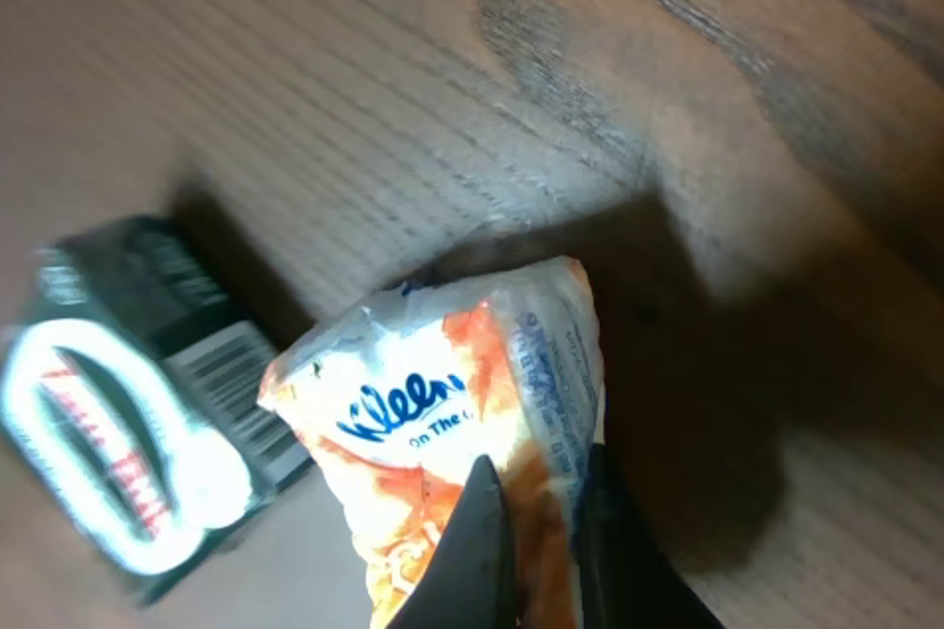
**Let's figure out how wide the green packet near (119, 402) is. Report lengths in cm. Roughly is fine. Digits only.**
6

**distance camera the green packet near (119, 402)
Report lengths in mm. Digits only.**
122

